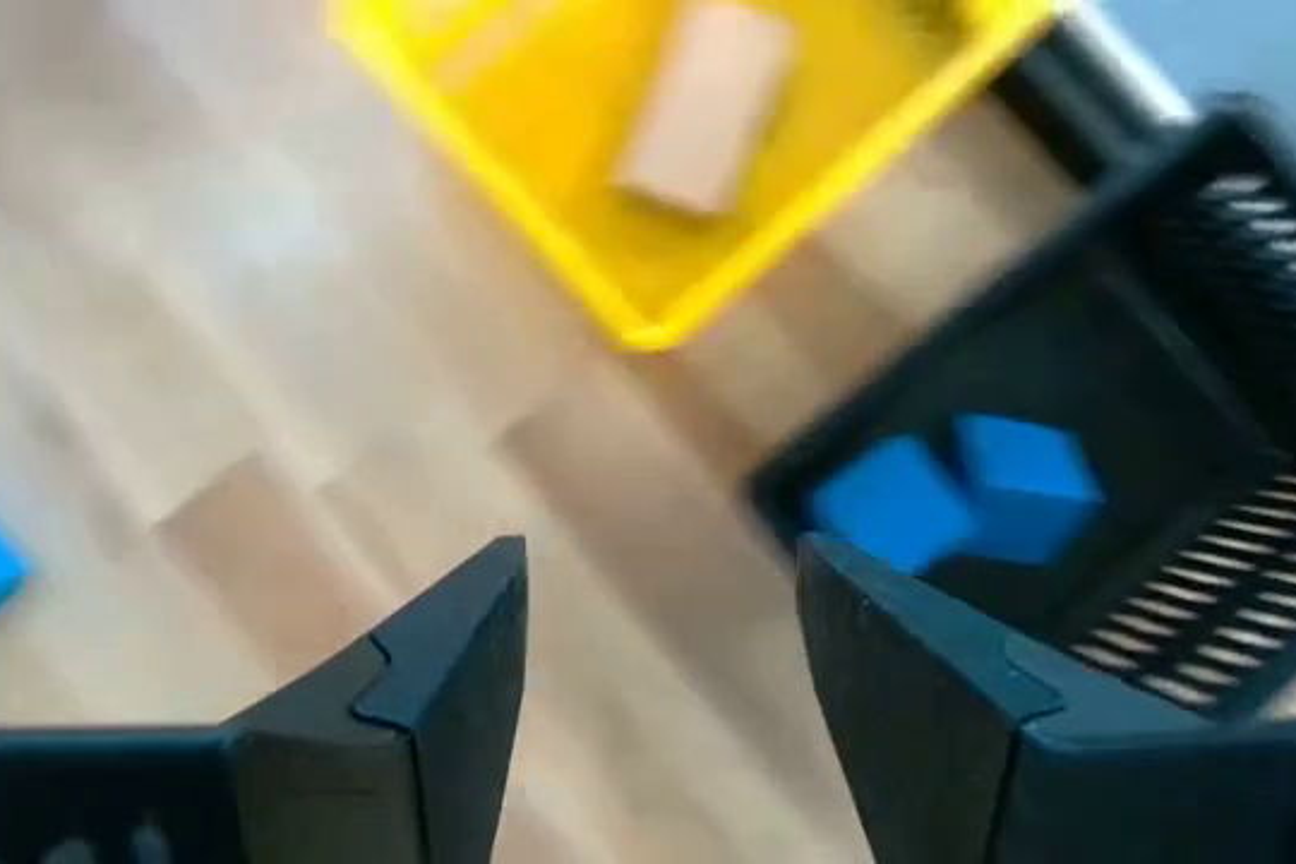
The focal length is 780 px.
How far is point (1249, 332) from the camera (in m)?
0.211
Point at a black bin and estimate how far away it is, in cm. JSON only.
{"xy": [1155, 339], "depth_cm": 22.9}
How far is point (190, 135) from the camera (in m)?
0.233
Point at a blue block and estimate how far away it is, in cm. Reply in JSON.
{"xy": [889, 505], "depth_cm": 19.5}
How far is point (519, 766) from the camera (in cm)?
22.7
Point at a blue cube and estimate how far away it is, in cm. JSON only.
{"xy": [1033, 488], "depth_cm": 20.5}
